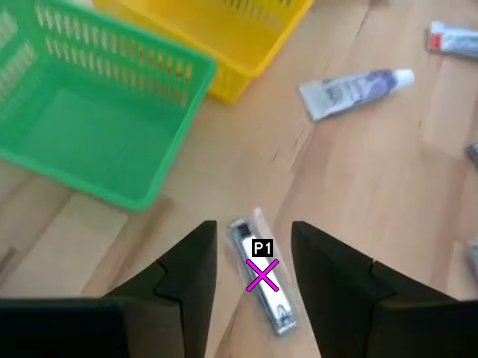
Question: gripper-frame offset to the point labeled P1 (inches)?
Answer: That's 0.5 in right, 3.1 in down and 3.3 in forward.

